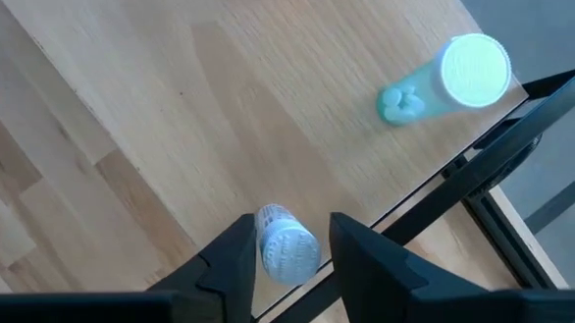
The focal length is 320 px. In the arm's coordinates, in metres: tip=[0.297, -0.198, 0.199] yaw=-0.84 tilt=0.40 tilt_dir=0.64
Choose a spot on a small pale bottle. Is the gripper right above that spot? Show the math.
Small pale bottle: at (289, 258)
Spot straight below the gripper: (298, 226)
Offset right in the image ≈ -0.005 m
Offset up in the image ≈ -0.008 m
Image right, in the arm's axes = (cos(yaw), sin(yaw)) = (cos(-0.84), sin(-0.84)) = (0.667, -0.745)
Image up, in the arm's axes = (-sin(yaw), cos(yaw)) = (0.745, 0.667)
Move = offset right × image right + offset up × image up = -0.005 × (0.667, -0.745) + (-0.008) × (0.745, 0.667) = (-0.009, -0.002) m
New position = tip + move = (0.297, -0.198) + (-0.009, -0.002) = (0.288, -0.200) m
Distance to move = √((-0.009)² + (-0.002)²) = 0.009 m
Lined up (within 0.02 m)? 0.009 < 0.02, so yes
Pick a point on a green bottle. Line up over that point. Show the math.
Green bottle: at (447, 83)
Spot straight below the gripper: (298, 226)
Offset right in the image ≈ 0.052 m
Offset up in the image ≈ 0.050 m
Image right, in the arm's axes = (cos(yaw), sin(yaw)) = (cos(-0.84), sin(-0.84)) = (0.667, -0.745)
Image up, in the arm's axes = (-sin(yaw), cos(yaw)) = (0.745, 0.667)
Move = offset right × image right + offset up × image up = 0.052 × (0.667, -0.745) + 0.050 × (0.745, 0.667) = (0.072, -0.005) m
New position = tip + move = (0.297, -0.198) + (0.072, -0.005) = (0.369, -0.203) m
Distance to move = √(0.072² + (-0.005)²) = 0.072 m
Lined up before the move (within 0.02 m)? 0.072 ≥ 0.02, so no
